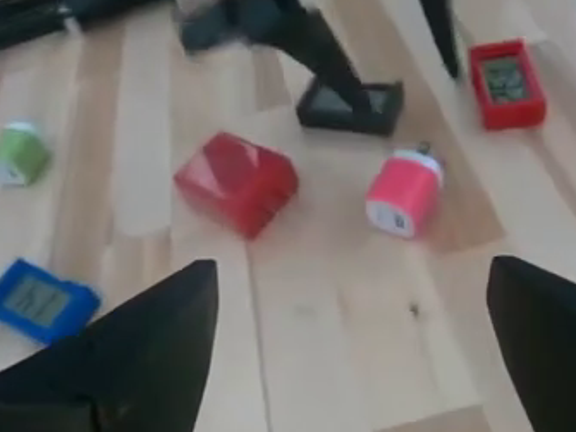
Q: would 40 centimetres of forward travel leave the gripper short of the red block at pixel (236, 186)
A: No
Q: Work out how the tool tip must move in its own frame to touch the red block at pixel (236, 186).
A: Left by 52 millimetres / down by 52 millimetres / forward by 198 millimetres
